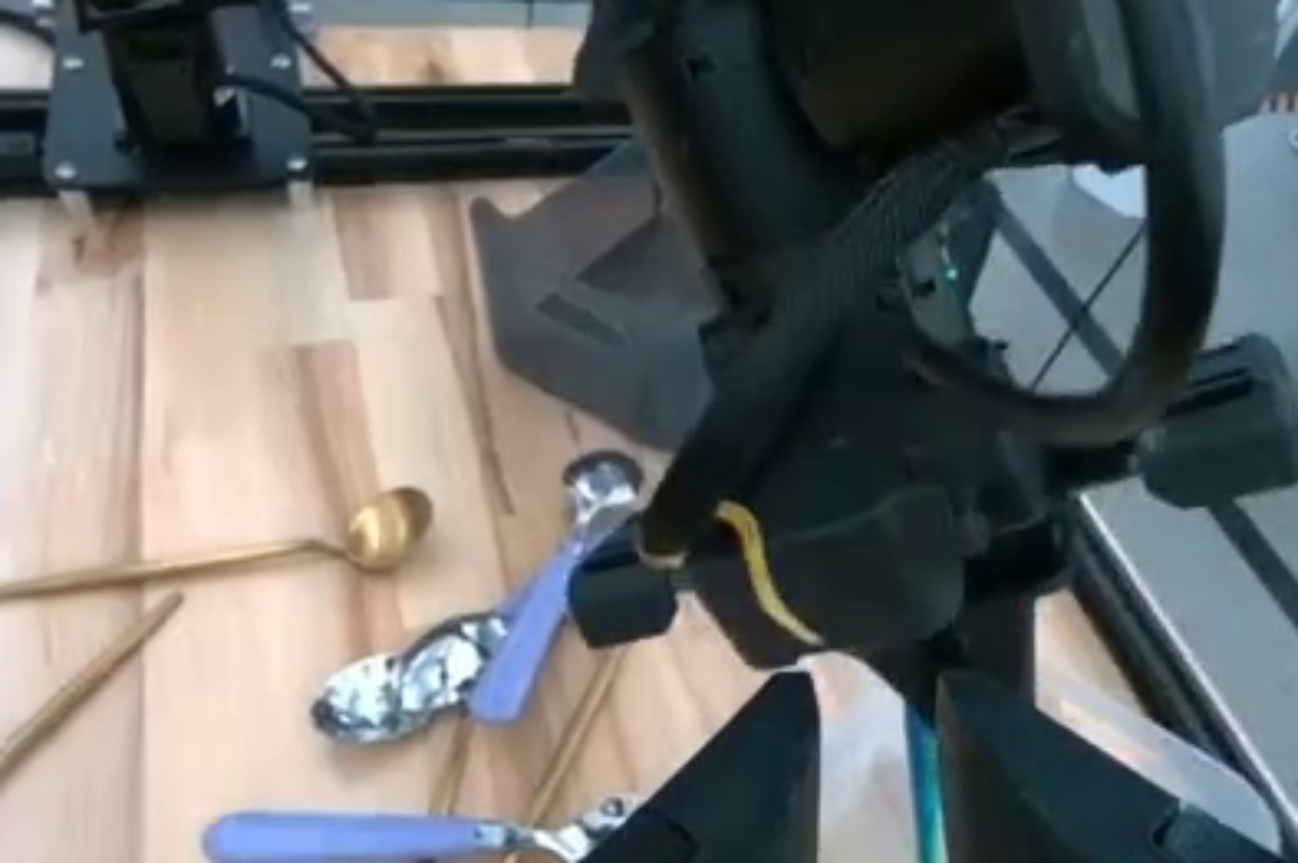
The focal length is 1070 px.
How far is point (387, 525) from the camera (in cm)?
44.0
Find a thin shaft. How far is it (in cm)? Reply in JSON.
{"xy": [77, 690], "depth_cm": 38.0}
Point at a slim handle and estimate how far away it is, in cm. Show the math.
Pixel: (252, 838)
Opposite edges: (205, 838), (518, 838)
Size in the image = 518 − 205 = 313 px
Physical size ≈ 9.8 cm
Depth = focal length × physical size ÷ size in the image = 1070 × 9.8 ÷ 313 = 33.5 cm
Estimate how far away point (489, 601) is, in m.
0.441
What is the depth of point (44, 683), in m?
0.382
